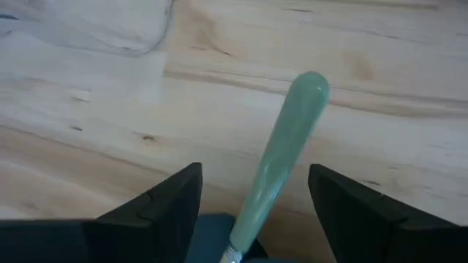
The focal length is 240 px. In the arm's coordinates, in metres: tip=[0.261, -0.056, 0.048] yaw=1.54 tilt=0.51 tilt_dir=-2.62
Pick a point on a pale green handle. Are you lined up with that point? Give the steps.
Pale green handle: pixel (287, 153)
Spot straight below the gripper: (261, 170)
Gap right in the picture ~ 0.013 m
Gap up in the picture ~ 0.009 m
Picture right, in the arm's axes = (cos(yaw), sin(yaw)) = (cos(1.54), sin(1.54)) = (0.031, 1.000)
Picture up, in the arm's axes = (-sin(yaw), cos(yaw)) = (-1.000, 0.031)
Move = gap right * picture right + gap up * picture up = 0.013 * (0.031, 1.000) + 0.009 * (-1.000, 0.031) = (-0.009, 0.013) m
Goal = tip + move = (0.261, -0.056) + (-0.009, 0.013) = (0.252, -0.043) m
Length of the move = sqrt((-0.009)**2 + 0.013**2) = 0.016 m
Lined up (within 0.02 m)? 0.016 < 0.02, so yes
